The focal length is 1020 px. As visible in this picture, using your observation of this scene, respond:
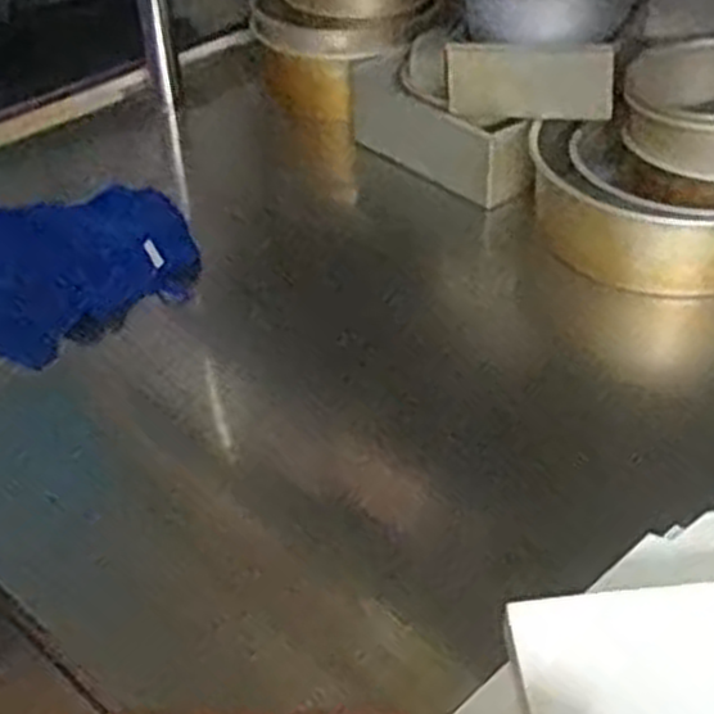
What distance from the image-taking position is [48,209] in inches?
39.74

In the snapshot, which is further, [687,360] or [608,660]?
[687,360]

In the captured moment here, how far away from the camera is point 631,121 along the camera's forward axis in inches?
37.07

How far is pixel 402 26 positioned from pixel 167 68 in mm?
271

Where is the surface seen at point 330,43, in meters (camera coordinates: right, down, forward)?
(-0.026, -0.323, 1.110)

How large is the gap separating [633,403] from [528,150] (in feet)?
0.88

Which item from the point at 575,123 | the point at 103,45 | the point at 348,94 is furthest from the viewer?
the point at 103,45

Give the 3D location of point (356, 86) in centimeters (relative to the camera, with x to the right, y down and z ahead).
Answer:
(0.1, -28.2, 111.9)

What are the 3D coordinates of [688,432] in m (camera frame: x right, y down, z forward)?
(0.327, 0.074, 0.987)

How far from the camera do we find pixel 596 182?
0.99 m

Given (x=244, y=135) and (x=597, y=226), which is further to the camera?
(x=244, y=135)

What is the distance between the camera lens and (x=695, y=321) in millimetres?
922

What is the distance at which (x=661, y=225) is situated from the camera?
0.86 m

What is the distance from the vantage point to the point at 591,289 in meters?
0.97

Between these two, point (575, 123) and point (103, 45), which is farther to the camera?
point (103, 45)

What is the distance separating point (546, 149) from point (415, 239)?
313 mm

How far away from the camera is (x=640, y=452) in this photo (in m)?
1.04

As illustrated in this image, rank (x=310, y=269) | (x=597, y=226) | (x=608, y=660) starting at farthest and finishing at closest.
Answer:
(x=310, y=269) → (x=597, y=226) → (x=608, y=660)

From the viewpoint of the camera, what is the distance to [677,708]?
0.53m

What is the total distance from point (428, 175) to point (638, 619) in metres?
0.76

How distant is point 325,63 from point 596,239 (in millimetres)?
379

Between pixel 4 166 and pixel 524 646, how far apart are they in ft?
3.03

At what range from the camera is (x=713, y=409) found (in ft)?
3.13
